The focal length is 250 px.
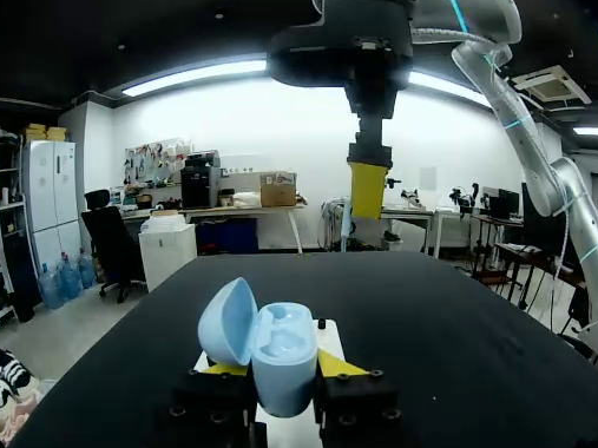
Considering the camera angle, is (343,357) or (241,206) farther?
(241,206)

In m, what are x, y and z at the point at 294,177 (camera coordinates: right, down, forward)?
(-0.045, -0.466, 2.458)

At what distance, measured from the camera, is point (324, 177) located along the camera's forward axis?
300.6 centimetres

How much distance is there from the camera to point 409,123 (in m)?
2.86

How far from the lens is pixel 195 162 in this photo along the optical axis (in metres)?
2.61

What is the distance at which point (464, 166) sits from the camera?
2.90m

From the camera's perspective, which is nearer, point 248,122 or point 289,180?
point 289,180

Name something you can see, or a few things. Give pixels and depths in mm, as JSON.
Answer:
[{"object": "open case", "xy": [274, 347], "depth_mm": 84}]

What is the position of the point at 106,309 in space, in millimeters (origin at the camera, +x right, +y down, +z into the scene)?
(-1788, 731, 1698)

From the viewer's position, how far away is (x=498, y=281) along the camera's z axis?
7.473 feet

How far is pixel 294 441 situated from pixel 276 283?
0.34 m

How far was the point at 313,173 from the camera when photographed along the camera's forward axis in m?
3.00

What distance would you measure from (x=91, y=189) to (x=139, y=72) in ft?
5.62

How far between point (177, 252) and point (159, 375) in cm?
200.1

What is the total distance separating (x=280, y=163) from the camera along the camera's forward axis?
2.99m

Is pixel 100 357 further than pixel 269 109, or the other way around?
pixel 269 109

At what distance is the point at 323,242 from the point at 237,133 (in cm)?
175.5

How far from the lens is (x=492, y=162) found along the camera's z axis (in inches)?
113.33
